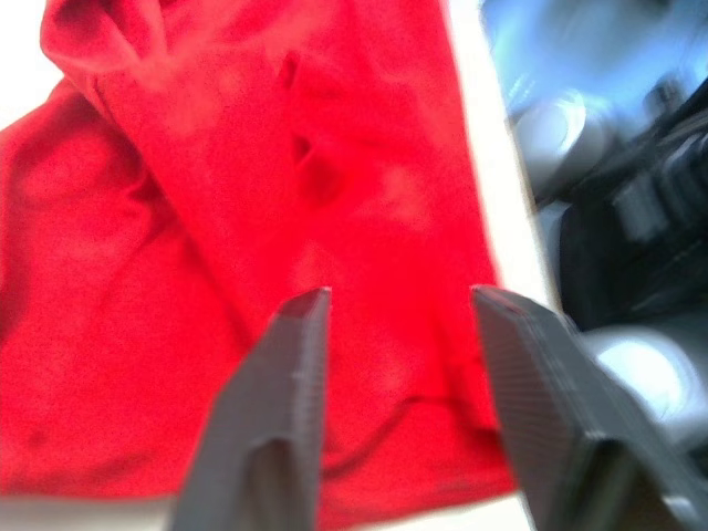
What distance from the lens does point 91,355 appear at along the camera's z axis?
0.11 metres

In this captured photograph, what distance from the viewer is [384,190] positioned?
0.511 feet

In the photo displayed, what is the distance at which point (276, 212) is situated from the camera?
0.461ft

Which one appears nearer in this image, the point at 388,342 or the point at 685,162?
the point at 388,342

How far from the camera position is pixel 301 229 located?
144mm

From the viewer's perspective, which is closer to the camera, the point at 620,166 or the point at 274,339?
the point at 274,339

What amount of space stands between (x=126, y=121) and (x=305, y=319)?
9.4 centimetres

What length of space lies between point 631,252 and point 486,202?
24.7cm

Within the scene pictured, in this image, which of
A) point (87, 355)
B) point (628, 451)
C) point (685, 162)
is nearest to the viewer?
point (628, 451)

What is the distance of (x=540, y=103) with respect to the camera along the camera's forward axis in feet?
1.55

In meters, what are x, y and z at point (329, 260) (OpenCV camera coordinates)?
(-0.008, -0.001, 0.140)

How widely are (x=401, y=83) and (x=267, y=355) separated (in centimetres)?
14.4

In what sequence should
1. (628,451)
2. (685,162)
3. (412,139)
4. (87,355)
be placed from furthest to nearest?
1. (685,162)
2. (412,139)
3. (87,355)
4. (628,451)

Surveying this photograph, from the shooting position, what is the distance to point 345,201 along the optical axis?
15.2 centimetres

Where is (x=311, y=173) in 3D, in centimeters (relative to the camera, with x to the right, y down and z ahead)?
(-1.5, -3.2, 15.2)

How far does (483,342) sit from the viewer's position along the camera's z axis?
92 millimetres

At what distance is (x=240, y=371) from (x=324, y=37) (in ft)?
0.52

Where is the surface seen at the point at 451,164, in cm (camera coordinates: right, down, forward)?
(3.8, -3.9, 17.1)

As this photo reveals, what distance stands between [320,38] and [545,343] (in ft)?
0.52

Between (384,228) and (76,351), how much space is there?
96mm

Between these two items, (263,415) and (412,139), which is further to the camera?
(412,139)

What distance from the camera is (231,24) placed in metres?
0.18

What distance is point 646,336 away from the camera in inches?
12.09
